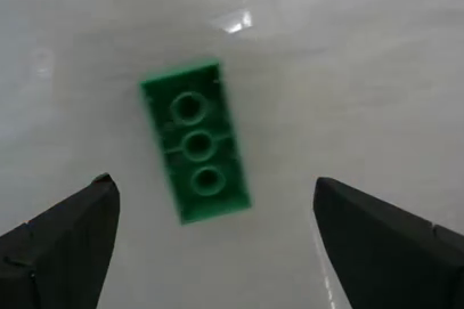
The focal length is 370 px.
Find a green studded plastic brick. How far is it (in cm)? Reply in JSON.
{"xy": [184, 91], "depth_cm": 14.0}
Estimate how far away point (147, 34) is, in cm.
15.3
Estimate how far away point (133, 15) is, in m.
0.15
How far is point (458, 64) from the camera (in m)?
0.17
